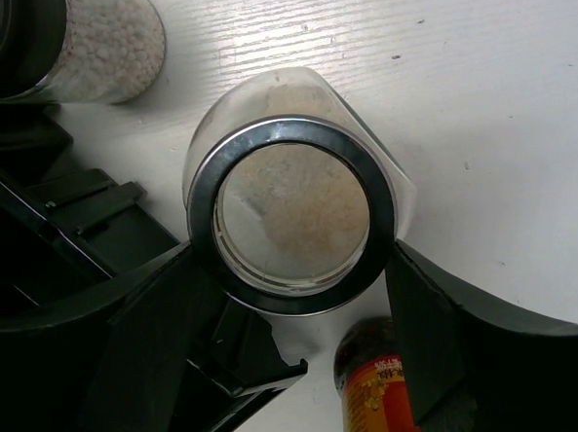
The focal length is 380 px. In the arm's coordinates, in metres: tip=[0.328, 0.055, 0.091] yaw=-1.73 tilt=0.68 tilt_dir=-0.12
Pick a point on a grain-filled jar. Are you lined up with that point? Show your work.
Grain-filled jar: at (83, 33)
Where the gripper would land if it went straight down: (296, 246)
Offset right in the image: about -0.076 m
Offset up in the image: about 0.078 m
Image right, in the arm's axes = (cos(yaw), sin(yaw)) = (cos(-1.73), sin(-1.73)) = (-0.159, -0.987)
Image up, in the arm's axes = (-sin(yaw), cos(yaw)) = (0.987, -0.159)
Move = offset right * image right + offset up * image up = -0.076 * (-0.159, -0.987) + 0.078 * (0.987, -0.159) = (0.089, 0.063) m
Goal = tip + move = (0.328, 0.055) + (0.089, 0.063) = (0.417, 0.118) m
Distance to move = sqrt(0.089^2 + 0.063^2) = 0.109 m
Lined up (within 0.02 m)? 0.109 >= 0.02, so no
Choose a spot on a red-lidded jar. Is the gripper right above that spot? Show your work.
Red-lidded jar: at (368, 378)
Where the gripper would land if it went straight down: (296, 246)
Offset right in the image: about 0.035 m
Offset up in the image: about -0.080 m
Image right, in the arm's axes = (cos(yaw), sin(yaw)) = (cos(-1.73), sin(-1.73)) = (-0.159, -0.987)
Image up, in the arm's axes = (-sin(yaw), cos(yaw)) = (0.987, -0.159)
Move = offset right * image right + offset up * image up = 0.035 * (-0.159, -0.987) + (-0.080) * (0.987, -0.159) = (-0.085, -0.022) m
Goal = tip + move = (0.328, 0.055) + (-0.085, -0.022) = (0.243, 0.033) m
Distance to move = sqrt((-0.085)^2 + (-0.022)^2) = 0.088 m
Lined up (within 0.02 m)? 0.088 >= 0.02, so no
